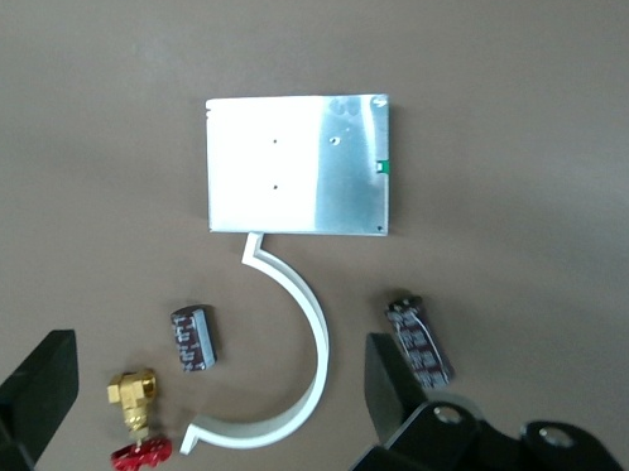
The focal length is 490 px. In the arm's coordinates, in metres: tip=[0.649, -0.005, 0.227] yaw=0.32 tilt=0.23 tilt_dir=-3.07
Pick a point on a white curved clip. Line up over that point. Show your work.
White curved clip: pixel (240, 436)
Spot straight below the gripper: (303, 240)
Gap right in the picture: about -0.053 m
Gap up in the picture: about -0.159 m
Picture right, in the arm's axes = (cos(yaw), sin(yaw)) = (cos(0.32), sin(0.32)) = (0.949, 0.315)
Picture up, in the arm's axes = (-sin(yaw), cos(yaw)) = (-0.315, 0.949)
Move = gap right * picture right + gap up * picture up = -0.053 * (0.949, 0.315) + (-0.159) * (-0.315, 0.949) = (0.000, -0.168) m
Target = tip + move = (0.649, -0.005) + (0.000, -0.168) = (0.649, -0.173) m
Length of the move = sqrt(0.000^2 + (-0.168)^2) = 0.168 m
Lined up before moving (within 0.02 m)? 0.168 >= 0.02, so no
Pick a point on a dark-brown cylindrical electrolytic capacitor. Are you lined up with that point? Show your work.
Dark-brown cylindrical electrolytic capacitor: pixel (406, 313)
Spot straight below the gripper: (303, 240)
Gap right in the picture: about 0.076 m
Gap up in the picture: about -0.047 m
Picture right, in the arm's axes = (cos(yaw), sin(yaw)) = (cos(0.32), sin(0.32)) = (0.949, 0.315)
Picture up, in the arm's axes = (-sin(yaw), cos(yaw)) = (-0.315, 0.949)
Move = gap right * picture right + gap up * picture up = 0.076 * (0.949, 0.315) + (-0.047) * (-0.315, 0.949) = (0.087, -0.021) m
Target = tip + move = (0.649, -0.005) + (0.087, -0.021) = (0.736, -0.026) m
Length of the move = sqrt(0.087^2 + (-0.021)^2) = 0.089 m
Lined up (within 0.02 m)? 0.089 >= 0.02, so no
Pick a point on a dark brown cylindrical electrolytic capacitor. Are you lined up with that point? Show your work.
Dark brown cylindrical electrolytic capacitor: pixel (192, 339)
Spot straight below the gripper: (303, 240)
Gap right in the picture: about -0.087 m
Gap up in the picture: about -0.077 m
Picture right, in the arm's axes = (cos(yaw), sin(yaw)) = (cos(0.32), sin(0.32)) = (0.949, 0.315)
Picture up, in the arm's axes = (-sin(yaw), cos(yaw)) = (-0.315, 0.949)
Move = gap right * picture right + gap up * picture up = -0.087 * (0.949, 0.315) + (-0.077) * (-0.315, 0.949) = (-0.058, -0.100) m
Target = tip + move = (0.649, -0.005) + (-0.058, -0.100) = (0.591, -0.105) m
Length of the move = sqrt((-0.058)^2 + (-0.100)^2) = 0.116 m
Lined up (within 0.02 m)? 0.116 >= 0.02, so no
